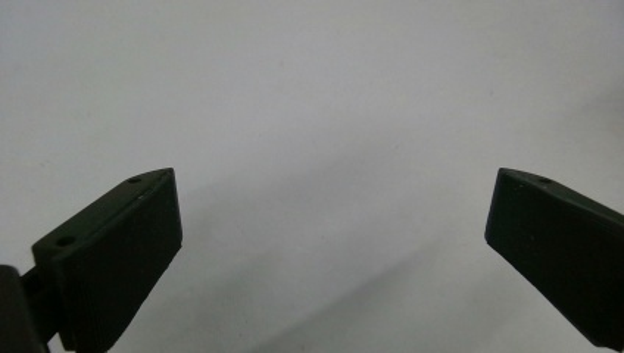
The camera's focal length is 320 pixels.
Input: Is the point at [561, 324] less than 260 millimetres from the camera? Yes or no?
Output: yes
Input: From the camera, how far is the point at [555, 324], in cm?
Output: approximately 13.2 centimetres
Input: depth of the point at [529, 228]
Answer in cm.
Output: approximately 8.2 centimetres
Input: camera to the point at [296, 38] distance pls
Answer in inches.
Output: approximately 8.7 inches
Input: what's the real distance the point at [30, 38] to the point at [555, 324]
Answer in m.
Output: approximately 0.312 metres
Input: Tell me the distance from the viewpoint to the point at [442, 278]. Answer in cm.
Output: approximately 13.7 centimetres
